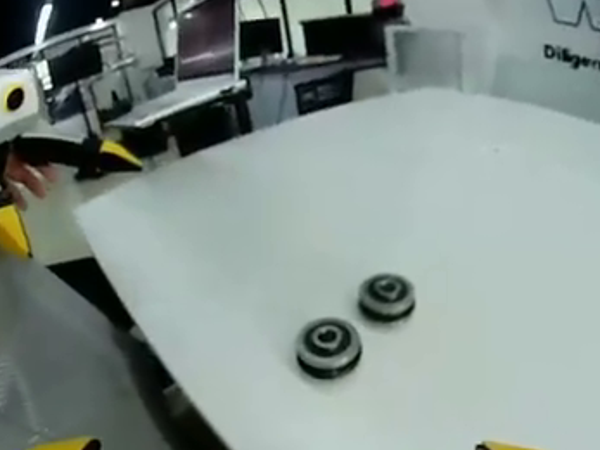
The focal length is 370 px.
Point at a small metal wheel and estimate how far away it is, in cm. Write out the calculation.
Position in the image: (327, 345)
Endpoints: (296, 348), (360, 348)
Size in pixels = 360 - 296 = 64 px
True size ≈ 4.1 cm
Depth = focal length × true size / size in pixels = 370 × 4.1 / 64 = 23.7 cm
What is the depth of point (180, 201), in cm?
50.9
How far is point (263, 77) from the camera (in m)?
2.193
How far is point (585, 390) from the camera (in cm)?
17.8
